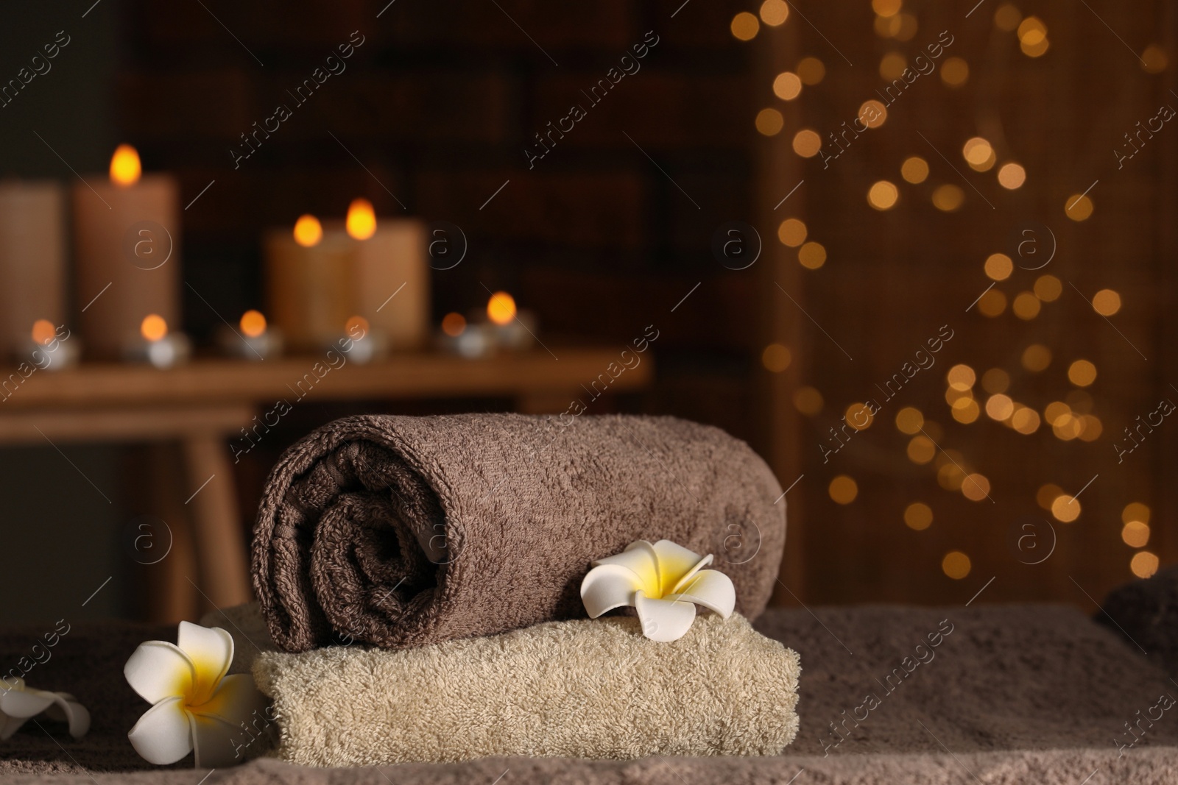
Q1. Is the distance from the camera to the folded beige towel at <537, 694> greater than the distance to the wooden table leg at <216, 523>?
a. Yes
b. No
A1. b

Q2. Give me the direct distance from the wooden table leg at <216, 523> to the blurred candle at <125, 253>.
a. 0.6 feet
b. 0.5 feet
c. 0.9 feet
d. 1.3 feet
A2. c

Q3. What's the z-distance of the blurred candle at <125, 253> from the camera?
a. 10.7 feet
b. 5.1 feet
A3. b

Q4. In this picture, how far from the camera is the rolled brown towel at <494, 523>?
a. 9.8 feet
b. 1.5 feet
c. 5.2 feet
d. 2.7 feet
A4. d

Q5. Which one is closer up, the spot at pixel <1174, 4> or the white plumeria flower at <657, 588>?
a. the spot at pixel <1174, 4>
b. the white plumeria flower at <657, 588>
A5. b

